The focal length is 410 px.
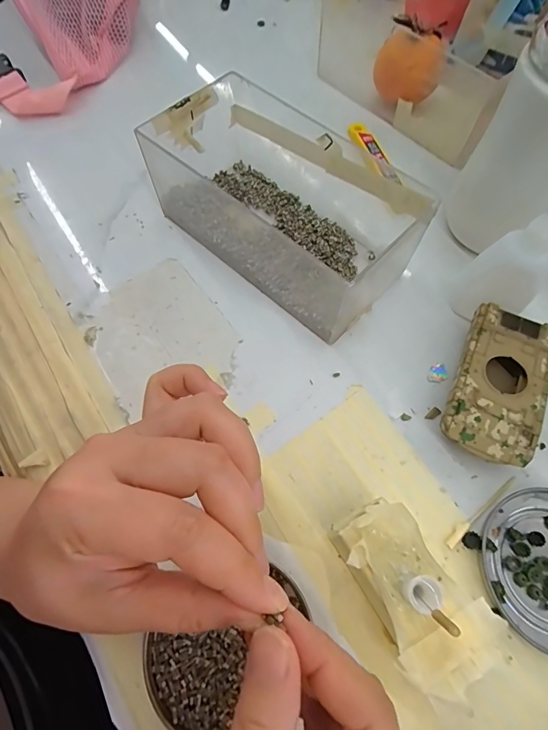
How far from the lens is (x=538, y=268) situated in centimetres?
24.0

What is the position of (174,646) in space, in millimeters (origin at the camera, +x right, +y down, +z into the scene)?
(-48, 136, 198)

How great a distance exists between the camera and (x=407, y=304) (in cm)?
29.4

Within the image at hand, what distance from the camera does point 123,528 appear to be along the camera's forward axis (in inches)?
5.12

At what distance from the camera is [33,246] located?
1.027ft

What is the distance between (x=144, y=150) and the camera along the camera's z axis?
0.276 meters

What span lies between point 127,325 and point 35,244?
108 mm

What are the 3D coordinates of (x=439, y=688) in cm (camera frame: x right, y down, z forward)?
(6.9, 13.4, 17.1)

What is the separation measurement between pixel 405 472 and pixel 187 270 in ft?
0.672

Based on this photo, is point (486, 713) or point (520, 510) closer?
point (486, 713)

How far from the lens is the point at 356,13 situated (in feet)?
1.246

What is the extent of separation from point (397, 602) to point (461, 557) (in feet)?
0.198

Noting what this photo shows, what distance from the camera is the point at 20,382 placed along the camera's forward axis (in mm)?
256

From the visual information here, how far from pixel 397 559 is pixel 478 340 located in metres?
0.142

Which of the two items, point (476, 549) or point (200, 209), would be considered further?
point (200, 209)

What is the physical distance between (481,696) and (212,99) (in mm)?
384

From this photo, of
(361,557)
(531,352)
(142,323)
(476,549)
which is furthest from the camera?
(142,323)

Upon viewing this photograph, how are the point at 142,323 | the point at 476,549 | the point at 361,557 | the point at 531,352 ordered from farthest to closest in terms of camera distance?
the point at 142,323
the point at 531,352
the point at 476,549
the point at 361,557

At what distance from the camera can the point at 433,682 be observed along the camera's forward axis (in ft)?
0.561

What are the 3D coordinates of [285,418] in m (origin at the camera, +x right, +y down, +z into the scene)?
(0.007, 0.033, 0.255)

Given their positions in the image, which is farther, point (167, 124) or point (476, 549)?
point (167, 124)

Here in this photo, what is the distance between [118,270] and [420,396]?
23.0 centimetres

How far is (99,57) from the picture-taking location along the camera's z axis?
1.299ft
